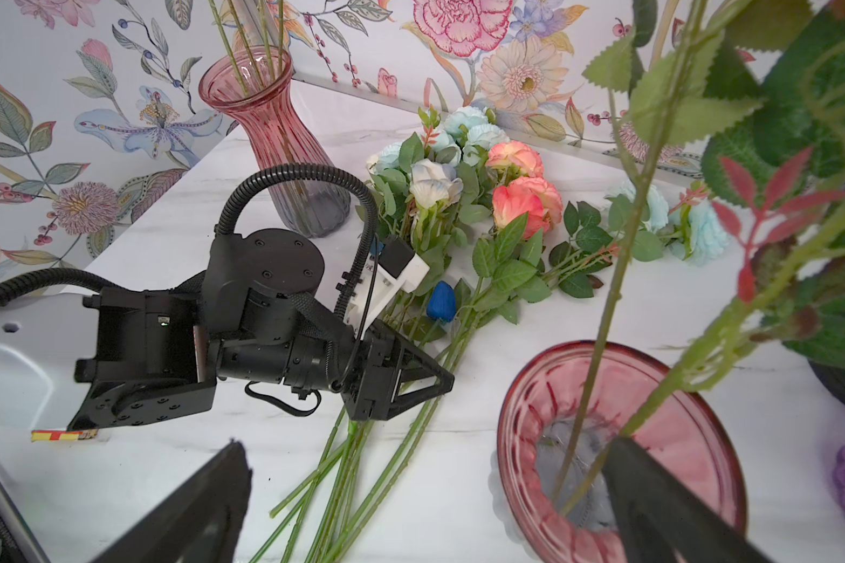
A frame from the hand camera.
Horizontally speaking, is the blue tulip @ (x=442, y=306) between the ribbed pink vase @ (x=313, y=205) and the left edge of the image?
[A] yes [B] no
B

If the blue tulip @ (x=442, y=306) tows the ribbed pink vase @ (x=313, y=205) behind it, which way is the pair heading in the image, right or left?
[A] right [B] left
A

